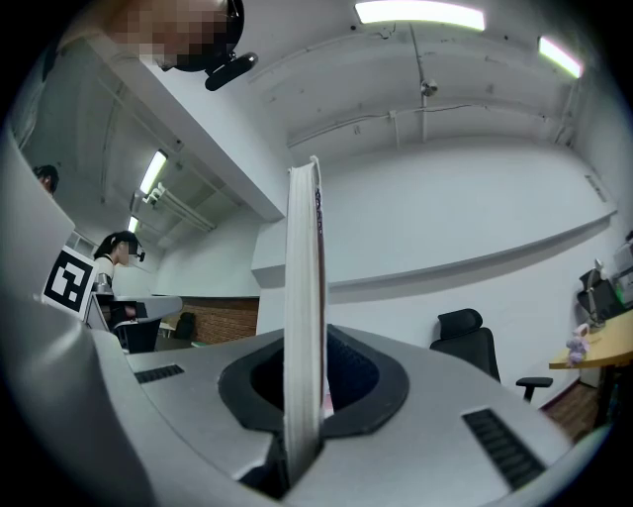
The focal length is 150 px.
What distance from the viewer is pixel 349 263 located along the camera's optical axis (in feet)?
3.819

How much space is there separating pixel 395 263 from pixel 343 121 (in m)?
1.727

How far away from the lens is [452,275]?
92.0 cm

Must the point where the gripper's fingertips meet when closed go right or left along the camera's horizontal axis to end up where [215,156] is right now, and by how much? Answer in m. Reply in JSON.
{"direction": "left", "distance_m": 0.736}

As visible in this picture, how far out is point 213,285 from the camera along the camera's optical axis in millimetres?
1884

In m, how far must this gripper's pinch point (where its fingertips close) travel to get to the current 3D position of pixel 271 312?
1.291

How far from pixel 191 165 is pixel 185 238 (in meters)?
2.747

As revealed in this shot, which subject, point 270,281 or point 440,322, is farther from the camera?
point 270,281

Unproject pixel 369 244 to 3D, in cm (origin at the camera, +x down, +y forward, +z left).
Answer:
(-6.3, 116.8, -41.4)

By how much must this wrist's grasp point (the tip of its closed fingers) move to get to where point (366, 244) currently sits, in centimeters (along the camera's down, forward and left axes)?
(-11.7, 107.2, -40.0)

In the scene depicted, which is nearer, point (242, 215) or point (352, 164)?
point (352, 164)

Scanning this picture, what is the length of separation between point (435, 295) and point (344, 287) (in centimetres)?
73.2

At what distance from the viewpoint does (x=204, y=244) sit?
2619mm

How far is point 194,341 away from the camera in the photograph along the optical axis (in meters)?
1.791

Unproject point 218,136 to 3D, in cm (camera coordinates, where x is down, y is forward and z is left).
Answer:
(-79.6, 75.8, 68.7)

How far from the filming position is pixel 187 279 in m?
2.369

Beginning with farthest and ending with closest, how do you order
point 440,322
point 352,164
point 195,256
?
1. point 195,256
2. point 352,164
3. point 440,322

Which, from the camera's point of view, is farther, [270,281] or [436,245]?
[270,281]

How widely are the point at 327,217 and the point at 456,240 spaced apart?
114.0 centimetres

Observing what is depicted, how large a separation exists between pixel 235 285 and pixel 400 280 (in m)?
1.762

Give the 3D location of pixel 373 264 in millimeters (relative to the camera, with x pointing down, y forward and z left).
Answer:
(97, 1080, -415)

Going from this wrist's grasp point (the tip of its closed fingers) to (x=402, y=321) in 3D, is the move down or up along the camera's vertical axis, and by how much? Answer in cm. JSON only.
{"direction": "down", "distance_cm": 45.8}

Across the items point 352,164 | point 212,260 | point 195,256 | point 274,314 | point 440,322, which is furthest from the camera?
point 195,256

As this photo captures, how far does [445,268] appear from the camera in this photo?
94.0 cm

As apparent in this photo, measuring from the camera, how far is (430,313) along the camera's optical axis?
35.16 inches

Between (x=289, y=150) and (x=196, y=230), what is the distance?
320.0cm

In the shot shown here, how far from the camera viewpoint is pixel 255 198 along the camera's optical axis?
124.4cm
